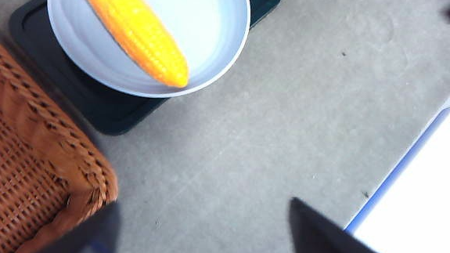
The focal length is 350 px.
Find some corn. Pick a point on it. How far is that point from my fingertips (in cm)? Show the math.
Where the fingertips would meet: at (208, 208), depth ≈ 12.3 cm
Corn: at (124, 12), depth ≈ 34.2 cm
Ahead = object depth - fingertip depth = 34.2 - 12.3 = 21.9 cm
Right of the fingertips ≈ -7.9 cm
Down from the fingertips ≈ -13.6 cm
Distance = √(ahead² + right² + down²) = √(21.9² + (-7.9)² + (-13.6)²) = 27.0 cm
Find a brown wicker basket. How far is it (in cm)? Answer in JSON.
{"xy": [30, 177], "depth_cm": 31.9}
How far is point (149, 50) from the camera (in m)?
0.33
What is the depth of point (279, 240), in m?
0.36
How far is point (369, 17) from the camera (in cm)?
44.8
